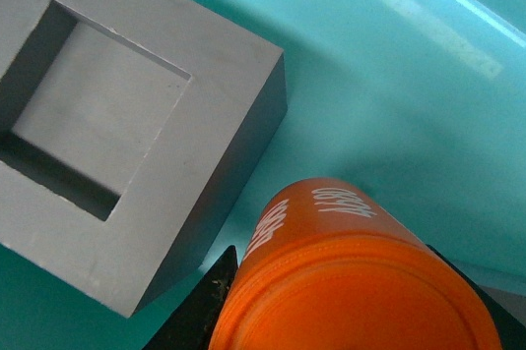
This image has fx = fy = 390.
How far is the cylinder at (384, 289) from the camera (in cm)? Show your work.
True size ≈ 3.7 cm
Edge pixels: (230, 289), (472, 289)
Size in pixels = 472 - 230 = 242 px
Depth = focal length × true size / size in pixels = 390 × 3.7 / 242 = 6.0 cm
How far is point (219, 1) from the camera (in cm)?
19.6
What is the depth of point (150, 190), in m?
0.111
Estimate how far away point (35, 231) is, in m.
0.111
